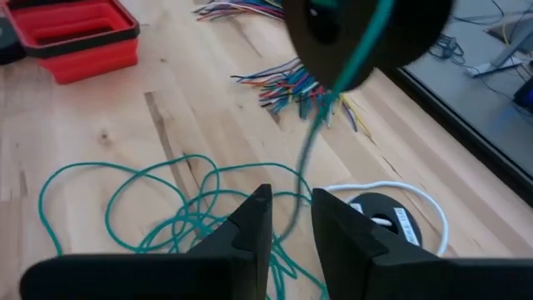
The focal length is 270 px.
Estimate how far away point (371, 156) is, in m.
0.320
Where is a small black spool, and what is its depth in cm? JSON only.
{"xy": [375, 204], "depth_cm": 24.0}
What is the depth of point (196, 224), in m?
0.235
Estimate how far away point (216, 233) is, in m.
0.066
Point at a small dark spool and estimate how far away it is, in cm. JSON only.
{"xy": [326, 28], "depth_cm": 11.4}
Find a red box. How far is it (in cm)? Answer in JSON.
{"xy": [62, 20], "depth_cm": 34.4}
